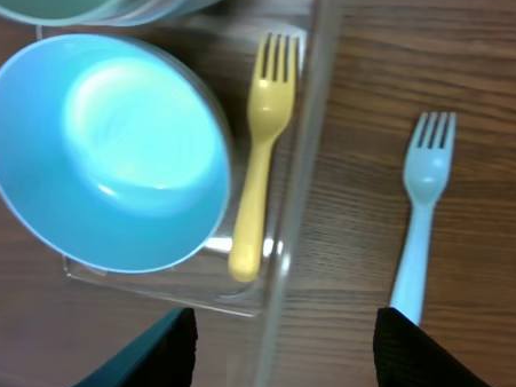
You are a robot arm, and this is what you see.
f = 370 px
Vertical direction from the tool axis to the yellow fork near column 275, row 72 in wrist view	Up.
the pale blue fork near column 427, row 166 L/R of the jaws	Right.
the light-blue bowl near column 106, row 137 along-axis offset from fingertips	5.4 inches.
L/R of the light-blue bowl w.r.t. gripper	Left.
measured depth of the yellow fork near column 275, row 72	8.1 inches.
